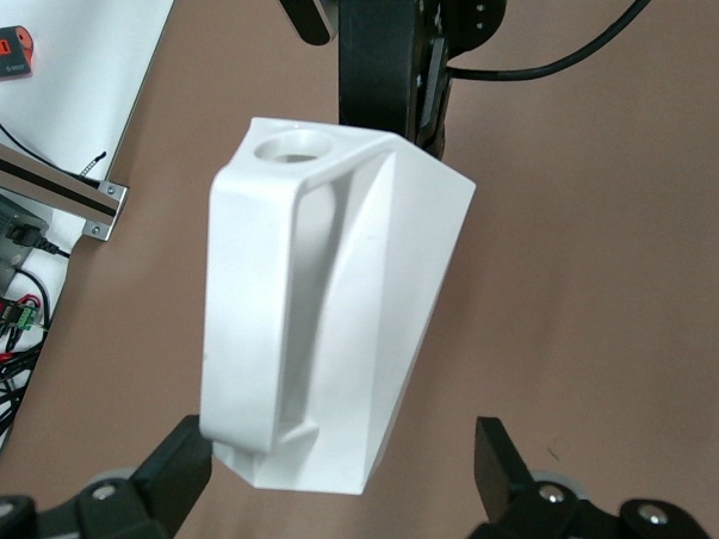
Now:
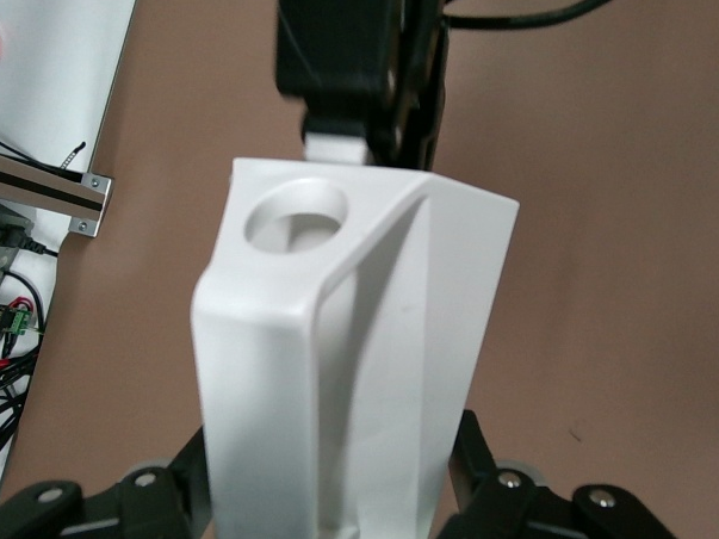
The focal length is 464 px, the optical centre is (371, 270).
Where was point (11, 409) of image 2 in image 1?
[9, 402]
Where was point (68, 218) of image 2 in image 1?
[82, 222]
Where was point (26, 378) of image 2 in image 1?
[27, 373]
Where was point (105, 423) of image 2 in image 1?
[100, 421]
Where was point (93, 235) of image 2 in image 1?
[105, 239]
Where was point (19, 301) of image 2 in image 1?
[28, 297]
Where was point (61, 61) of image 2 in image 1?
[89, 77]
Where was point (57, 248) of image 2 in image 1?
[70, 250]
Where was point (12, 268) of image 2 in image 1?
[24, 266]
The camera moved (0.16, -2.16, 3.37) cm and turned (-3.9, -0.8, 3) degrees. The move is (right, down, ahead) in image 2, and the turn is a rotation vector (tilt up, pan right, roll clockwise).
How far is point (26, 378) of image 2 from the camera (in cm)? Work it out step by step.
Same point in image 1: (27, 373)
Lens distortion: small
Without the rotation = (27, 373) rotated by (3.9, 0.8, -3) degrees = (46, 357)
Disparity in y = 357 - 378 = -21 px
Pixels from centre = 357 - 270 = 87 px
Depth = (focal length * move down - pixels from centre * move ahead) / disparity = (464 * (-2.16) - 87 * 3.37) / (-21) = (-1002.24 - 293.19) / (-21) = -1295.43 / (-21) = 61.7 cm
